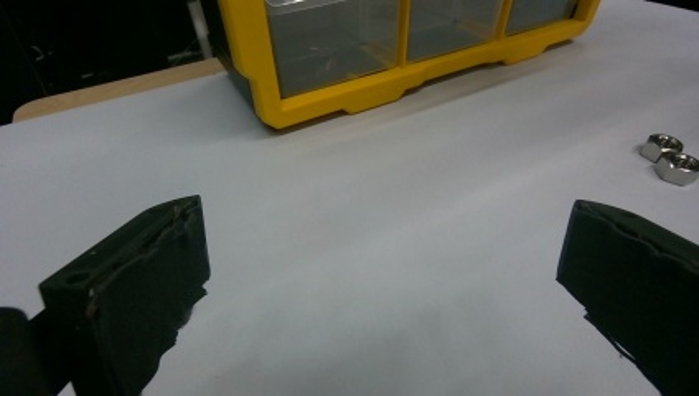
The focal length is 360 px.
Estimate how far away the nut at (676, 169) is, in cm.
24.8
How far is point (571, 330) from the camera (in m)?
0.171
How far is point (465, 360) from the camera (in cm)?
16.3
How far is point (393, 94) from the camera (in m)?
0.325
